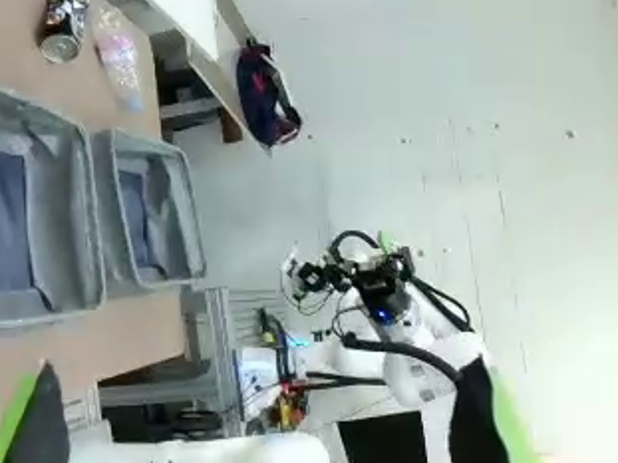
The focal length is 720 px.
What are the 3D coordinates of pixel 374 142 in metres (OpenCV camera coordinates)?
(0.330, -0.440, 3.566)

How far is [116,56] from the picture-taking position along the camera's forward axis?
1.066m

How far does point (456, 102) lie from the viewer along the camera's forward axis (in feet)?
11.558

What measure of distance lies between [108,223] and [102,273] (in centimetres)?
10.7

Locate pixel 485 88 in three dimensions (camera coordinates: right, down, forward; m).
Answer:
(0.896, -0.703, 3.506)

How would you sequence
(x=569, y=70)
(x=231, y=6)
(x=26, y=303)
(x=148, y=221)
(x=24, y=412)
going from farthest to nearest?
1. (x=569, y=70)
2. (x=231, y=6)
3. (x=148, y=221)
4. (x=26, y=303)
5. (x=24, y=412)

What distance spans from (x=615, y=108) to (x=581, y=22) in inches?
18.45

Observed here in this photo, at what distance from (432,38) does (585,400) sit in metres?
1.970

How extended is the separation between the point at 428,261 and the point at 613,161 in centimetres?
106.6

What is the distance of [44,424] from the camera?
4.84 inches

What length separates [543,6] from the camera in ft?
11.389

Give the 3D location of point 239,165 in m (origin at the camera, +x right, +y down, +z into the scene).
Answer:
(-0.350, -0.332, 3.644)

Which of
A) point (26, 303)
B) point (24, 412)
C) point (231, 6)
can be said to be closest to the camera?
point (24, 412)

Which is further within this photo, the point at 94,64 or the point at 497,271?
the point at 497,271

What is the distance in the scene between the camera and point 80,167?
0.803m

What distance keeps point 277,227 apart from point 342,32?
1046 mm

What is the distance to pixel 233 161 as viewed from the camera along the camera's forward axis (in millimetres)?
3644

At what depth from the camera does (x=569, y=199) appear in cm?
344.2

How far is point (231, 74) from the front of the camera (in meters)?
2.582

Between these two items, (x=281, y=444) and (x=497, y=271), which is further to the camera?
(x=497, y=271)

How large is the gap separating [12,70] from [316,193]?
111.25 inches

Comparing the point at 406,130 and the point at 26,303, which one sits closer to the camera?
the point at 26,303

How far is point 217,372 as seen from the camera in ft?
6.522
